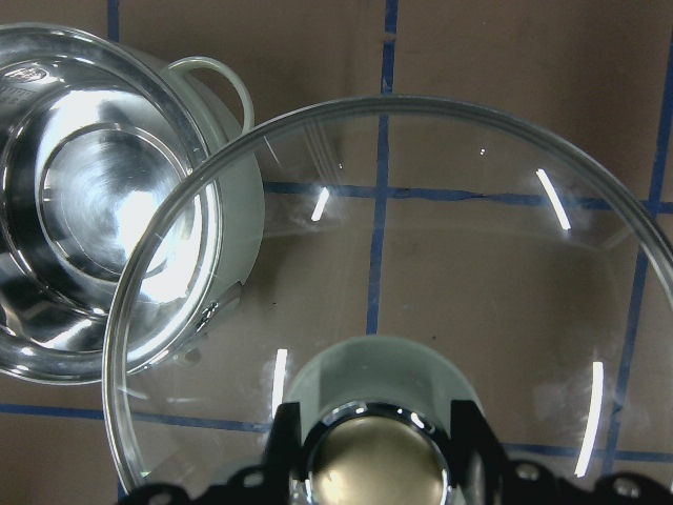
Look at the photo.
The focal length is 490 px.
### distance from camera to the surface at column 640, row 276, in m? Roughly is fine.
0.43 metres.

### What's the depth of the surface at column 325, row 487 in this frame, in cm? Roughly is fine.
14 centimetres.

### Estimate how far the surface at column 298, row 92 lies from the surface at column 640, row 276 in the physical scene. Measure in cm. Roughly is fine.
34 centimetres.

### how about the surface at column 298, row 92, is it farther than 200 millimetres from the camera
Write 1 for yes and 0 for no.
1

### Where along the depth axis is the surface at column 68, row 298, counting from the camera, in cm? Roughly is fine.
41 centimetres.

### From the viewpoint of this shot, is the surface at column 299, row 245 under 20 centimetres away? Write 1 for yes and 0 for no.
0

